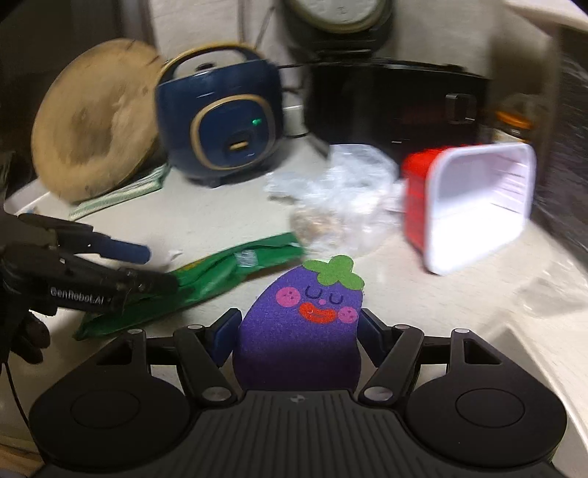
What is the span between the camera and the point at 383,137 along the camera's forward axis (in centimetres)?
30.1

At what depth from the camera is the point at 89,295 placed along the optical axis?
0.13 m

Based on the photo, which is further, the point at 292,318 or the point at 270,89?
the point at 270,89

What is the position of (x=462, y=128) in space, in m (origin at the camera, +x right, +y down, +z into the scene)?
(0.214, -0.157, 0.287)

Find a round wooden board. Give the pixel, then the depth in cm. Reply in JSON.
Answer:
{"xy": [92, 121], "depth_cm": 40.2}

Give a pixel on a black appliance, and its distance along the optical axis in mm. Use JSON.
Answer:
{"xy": [397, 103], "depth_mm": 272}

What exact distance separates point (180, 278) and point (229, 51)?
0.42m

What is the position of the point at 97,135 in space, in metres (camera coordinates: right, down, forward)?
(-0.411, -0.232, 0.417)

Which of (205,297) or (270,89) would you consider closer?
(205,297)

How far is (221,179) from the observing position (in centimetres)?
44.3

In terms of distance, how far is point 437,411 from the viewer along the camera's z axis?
47mm

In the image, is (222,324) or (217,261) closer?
(222,324)

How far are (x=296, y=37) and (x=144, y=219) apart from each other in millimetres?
426

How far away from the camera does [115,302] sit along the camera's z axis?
0.15 meters

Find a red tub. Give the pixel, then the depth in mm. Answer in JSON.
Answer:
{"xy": [470, 206], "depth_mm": 285}

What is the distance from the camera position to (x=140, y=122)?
427 millimetres

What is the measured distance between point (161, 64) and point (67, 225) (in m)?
0.40

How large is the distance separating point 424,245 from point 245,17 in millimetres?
567

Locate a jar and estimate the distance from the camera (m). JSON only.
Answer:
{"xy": [511, 121], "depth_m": 0.287}

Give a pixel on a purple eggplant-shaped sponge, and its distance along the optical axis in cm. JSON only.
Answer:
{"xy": [305, 320], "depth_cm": 12.1}

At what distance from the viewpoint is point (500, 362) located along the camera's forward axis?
2.38 inches

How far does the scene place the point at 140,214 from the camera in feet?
1.29
